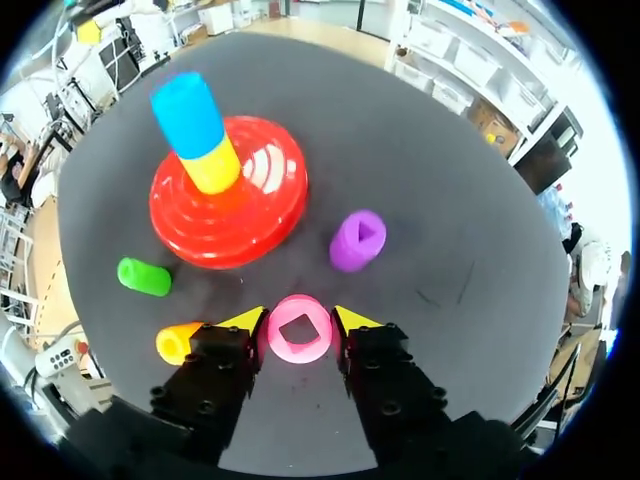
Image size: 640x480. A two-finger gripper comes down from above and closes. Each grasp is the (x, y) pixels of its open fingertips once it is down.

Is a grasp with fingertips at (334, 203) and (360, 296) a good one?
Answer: Yes

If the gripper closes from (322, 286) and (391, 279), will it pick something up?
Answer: No

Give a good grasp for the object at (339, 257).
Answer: [[328, 224], [378, 269]]

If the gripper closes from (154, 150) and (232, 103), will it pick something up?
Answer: Yes

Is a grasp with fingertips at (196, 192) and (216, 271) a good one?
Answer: No

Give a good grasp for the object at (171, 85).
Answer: [[155, 150], [232, 104]]

